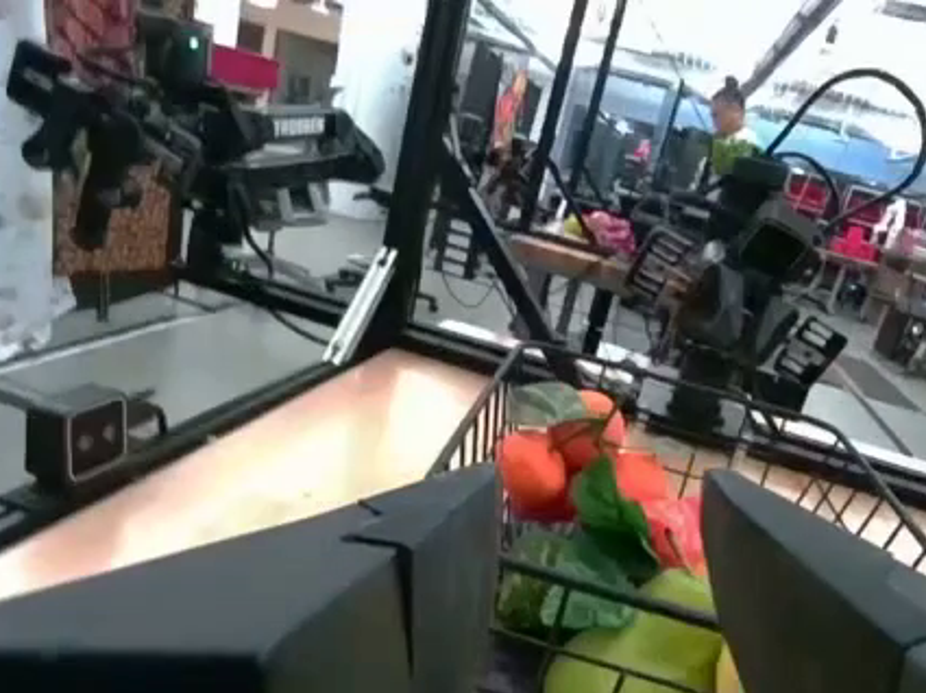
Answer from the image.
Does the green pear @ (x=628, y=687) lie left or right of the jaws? right
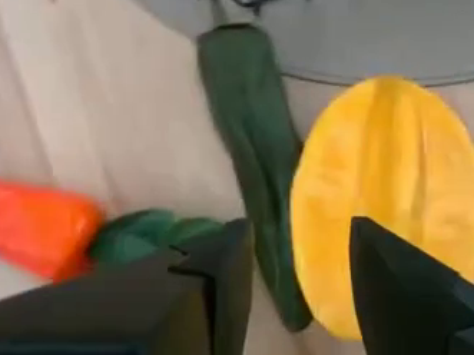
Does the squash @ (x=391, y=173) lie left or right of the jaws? right
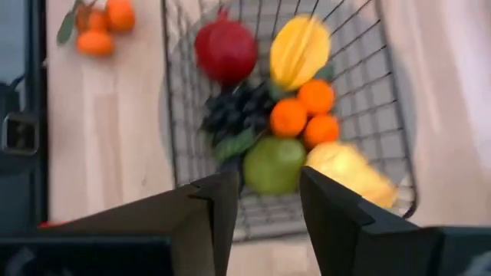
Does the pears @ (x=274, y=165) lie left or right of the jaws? right
